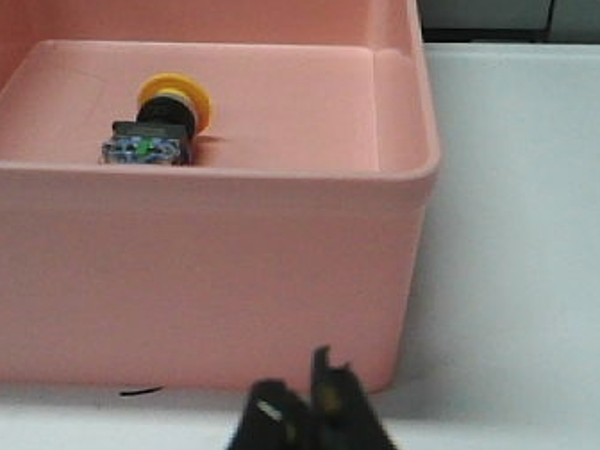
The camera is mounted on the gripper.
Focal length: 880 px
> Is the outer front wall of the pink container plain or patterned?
Plain
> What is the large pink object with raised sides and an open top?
A plastic bin
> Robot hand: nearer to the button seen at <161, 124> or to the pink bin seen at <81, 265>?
the pink bin
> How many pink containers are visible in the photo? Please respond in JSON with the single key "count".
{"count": 1}
